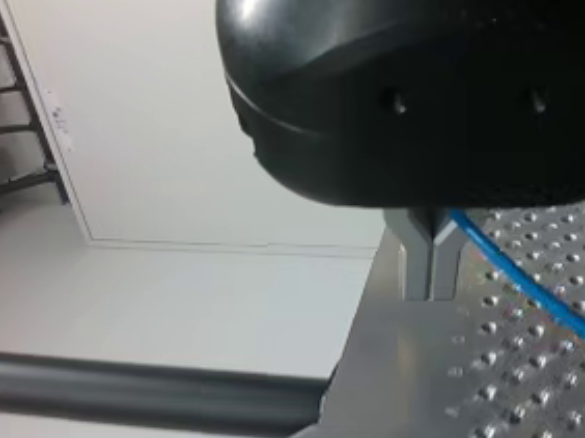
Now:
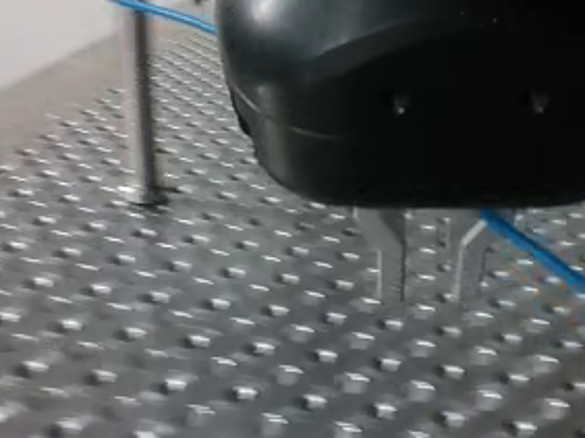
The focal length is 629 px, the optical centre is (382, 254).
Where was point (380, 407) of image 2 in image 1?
out of view
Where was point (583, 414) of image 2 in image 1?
out of view
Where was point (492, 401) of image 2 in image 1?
out of view
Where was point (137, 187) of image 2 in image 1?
out of view
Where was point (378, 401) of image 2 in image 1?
out of view
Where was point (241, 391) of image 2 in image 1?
out of view
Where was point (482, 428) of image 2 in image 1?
out of view
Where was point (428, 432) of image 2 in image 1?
out of view
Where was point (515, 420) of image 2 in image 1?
out of view
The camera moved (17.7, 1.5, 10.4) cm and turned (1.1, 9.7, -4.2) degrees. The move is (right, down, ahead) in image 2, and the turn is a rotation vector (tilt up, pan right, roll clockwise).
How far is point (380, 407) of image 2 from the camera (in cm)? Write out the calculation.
In image 1: out of view, so can't triangulate
Depth by eye ≈ 18.1 cm
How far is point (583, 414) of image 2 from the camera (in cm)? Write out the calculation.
In image 1: out of view, so can't triangulate
Depth by eye ≈ 18.7 cm
